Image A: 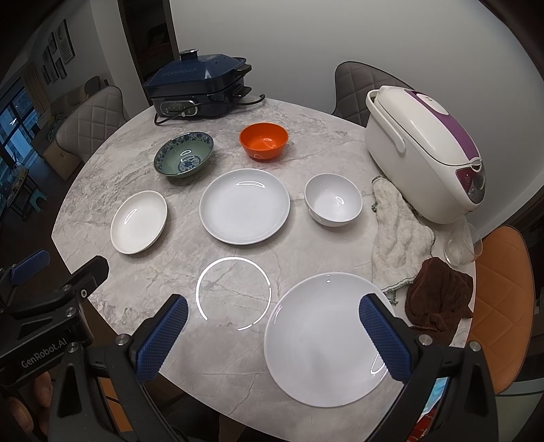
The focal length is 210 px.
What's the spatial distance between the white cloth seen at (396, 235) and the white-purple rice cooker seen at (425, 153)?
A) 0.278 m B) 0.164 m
B)
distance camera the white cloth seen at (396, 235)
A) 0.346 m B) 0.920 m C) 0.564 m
A)
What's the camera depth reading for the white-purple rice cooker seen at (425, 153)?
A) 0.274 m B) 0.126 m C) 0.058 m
A)
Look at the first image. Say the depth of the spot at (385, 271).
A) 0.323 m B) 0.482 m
A)
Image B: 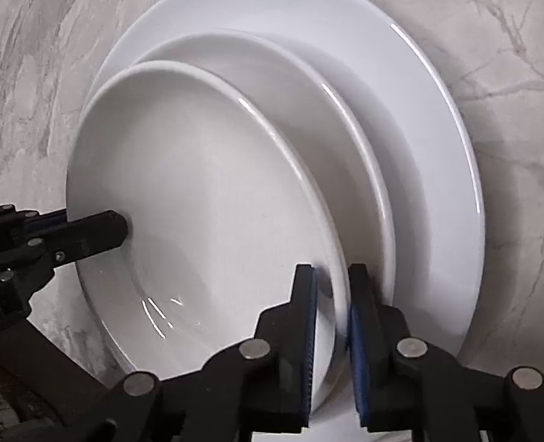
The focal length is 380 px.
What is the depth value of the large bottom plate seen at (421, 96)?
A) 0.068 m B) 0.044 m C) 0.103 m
C)
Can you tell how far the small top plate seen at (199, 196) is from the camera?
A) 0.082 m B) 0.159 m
B)
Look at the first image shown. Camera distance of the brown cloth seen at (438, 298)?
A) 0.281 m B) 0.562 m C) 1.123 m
A)
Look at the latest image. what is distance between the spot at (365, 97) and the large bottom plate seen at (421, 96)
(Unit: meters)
0.019 m.
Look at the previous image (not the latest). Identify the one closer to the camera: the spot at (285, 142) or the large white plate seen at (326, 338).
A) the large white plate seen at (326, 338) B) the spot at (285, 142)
A)
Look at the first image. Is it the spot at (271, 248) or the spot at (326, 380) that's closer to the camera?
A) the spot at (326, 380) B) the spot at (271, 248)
A)
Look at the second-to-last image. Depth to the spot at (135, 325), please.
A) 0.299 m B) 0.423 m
A)
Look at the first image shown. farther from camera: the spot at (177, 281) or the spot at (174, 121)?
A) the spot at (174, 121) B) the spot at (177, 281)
A)
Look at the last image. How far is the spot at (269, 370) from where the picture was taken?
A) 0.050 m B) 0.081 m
B)
